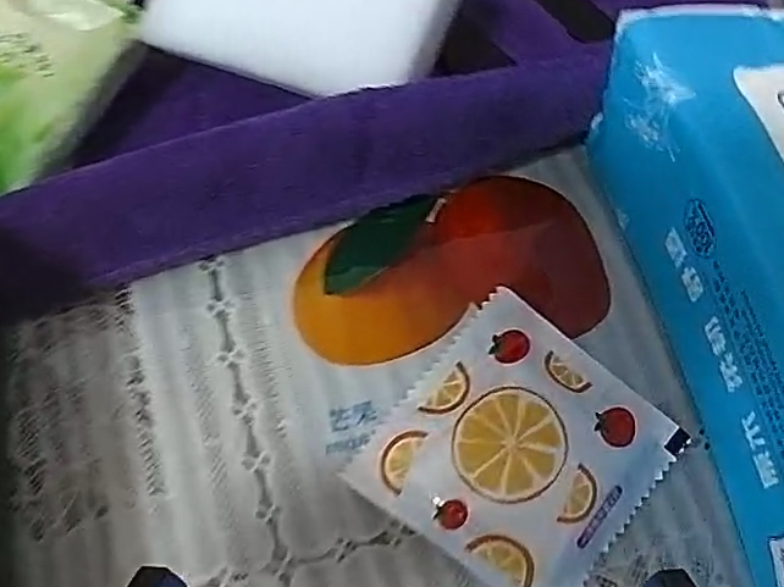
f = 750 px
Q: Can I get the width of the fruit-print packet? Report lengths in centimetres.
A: I'd estimate 6.0 centimetres.
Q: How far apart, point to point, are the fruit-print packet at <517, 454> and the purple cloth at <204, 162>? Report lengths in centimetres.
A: About 10.0 centimetres apart.
